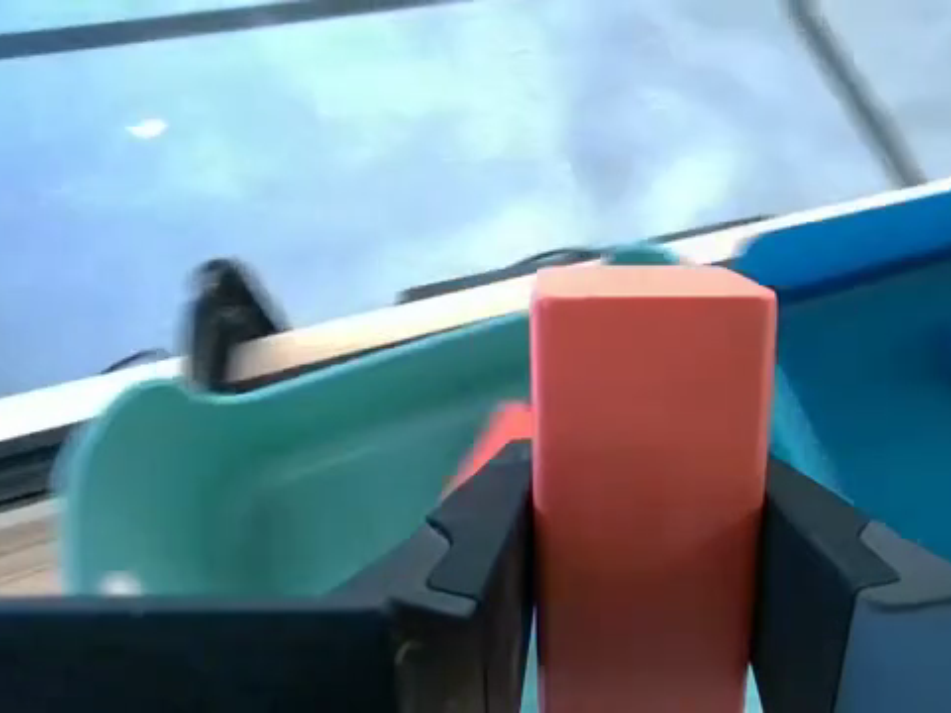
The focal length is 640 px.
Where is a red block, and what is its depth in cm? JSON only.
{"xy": [654, 335], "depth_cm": 7.7}
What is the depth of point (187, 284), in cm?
117.6
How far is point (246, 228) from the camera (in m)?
1.234
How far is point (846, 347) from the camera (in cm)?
30.4
